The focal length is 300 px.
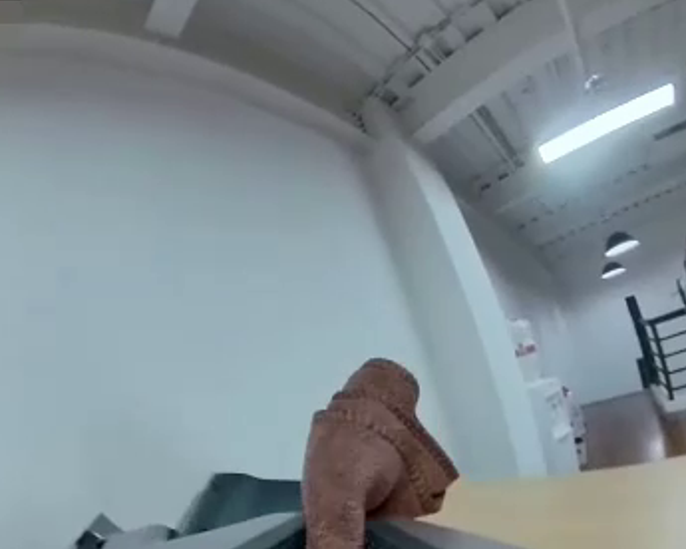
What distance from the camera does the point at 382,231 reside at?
5.633 feet

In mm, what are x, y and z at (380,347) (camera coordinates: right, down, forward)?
(161, 301, 1231)

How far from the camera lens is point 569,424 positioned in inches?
67.41

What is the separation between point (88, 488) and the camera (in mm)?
396

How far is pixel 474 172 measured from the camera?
3.28 m

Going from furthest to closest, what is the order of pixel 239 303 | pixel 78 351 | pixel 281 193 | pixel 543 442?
pixel 543 442 → pixel 281 193 → pixel 239 303 → pixel 78 351

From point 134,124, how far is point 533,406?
8.340 ft

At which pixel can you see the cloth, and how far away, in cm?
(352, 492), 7.9 cm

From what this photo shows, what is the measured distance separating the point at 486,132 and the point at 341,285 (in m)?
2.45

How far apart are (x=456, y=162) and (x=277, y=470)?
320.3cm

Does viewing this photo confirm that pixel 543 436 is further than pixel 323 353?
Yes

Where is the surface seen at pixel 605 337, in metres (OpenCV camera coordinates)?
(4.910, 0.852, 4.504)

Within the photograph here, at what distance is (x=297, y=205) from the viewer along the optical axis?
1.31m

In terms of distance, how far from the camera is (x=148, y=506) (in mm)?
450

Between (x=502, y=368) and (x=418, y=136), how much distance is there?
1.63m

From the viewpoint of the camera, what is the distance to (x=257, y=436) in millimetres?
705

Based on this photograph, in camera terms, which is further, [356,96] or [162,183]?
[356,96]

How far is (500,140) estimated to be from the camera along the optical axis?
9.365 ft
